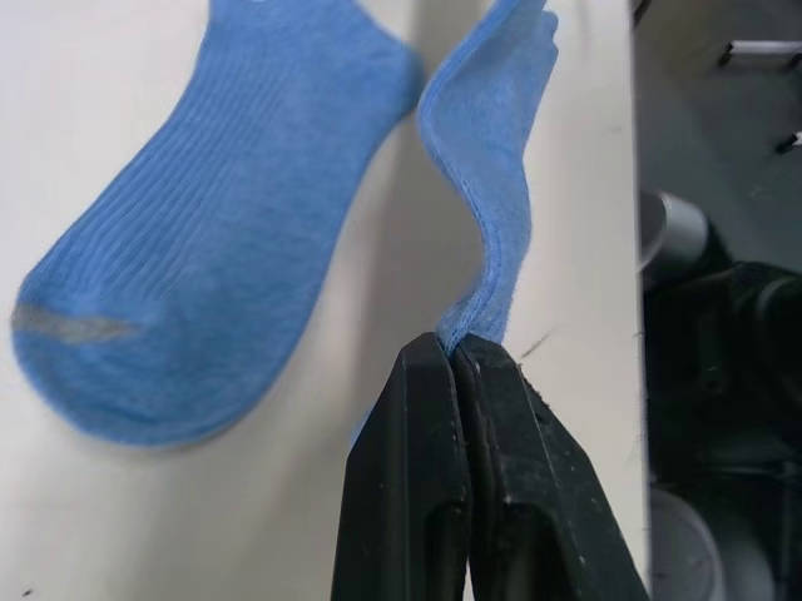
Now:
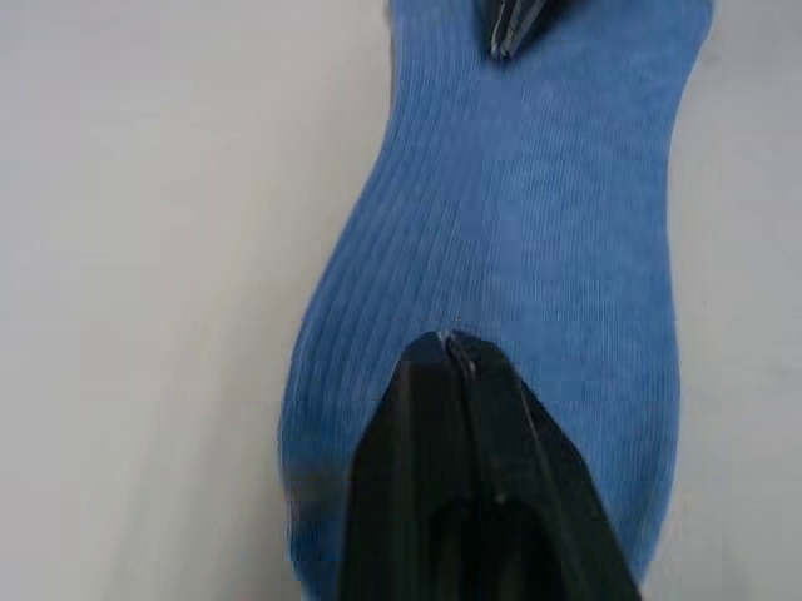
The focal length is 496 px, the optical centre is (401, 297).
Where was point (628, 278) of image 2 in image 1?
[302, 242]
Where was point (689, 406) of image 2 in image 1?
[319, 331]
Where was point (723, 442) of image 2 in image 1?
[332, 356]
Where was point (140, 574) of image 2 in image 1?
out of view
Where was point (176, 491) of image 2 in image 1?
out of view
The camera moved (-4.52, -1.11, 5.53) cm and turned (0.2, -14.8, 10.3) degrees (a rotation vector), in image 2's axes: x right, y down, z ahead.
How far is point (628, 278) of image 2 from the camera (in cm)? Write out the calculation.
Same point in image 1: (302, 242)
Lens distortion: small
Without the rotation = (302, 242) rotated by (-0.2, 14.8, -10.3) degrees = (423, 252)
Parallax in x = 423 - 628 = -205 px
Pixels from centre = 423 - 401 = 22 px
Depth = (focal length × move right - pixels from centre × move ahead) / parallax = (496 × (-4.52) - 22 × 5.53) / (-205) = (-2241.92 - 121.66) / (-205) = -2363.58 / (-205) = 11.5 cm
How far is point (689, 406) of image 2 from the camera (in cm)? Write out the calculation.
Same point in image 1: (319, 331)
Lens distortion: small
Without the rotation = (319, 331) rotated by (-0.2, 14.8, -10.3) degrees = (455, 335)
Parallax in x = 455 - 689 = -234 px
Pixels from centre = 455 - 401 = 54 px
Depth = (focal length × move right - pixels from centre × move ahead) / parallax = (496 × (-4.52) - 54 × 5.53) / (-234) = (-2241.92 - 298.62) / (-234) = -2540.54 / (-234) = 10.9 cm
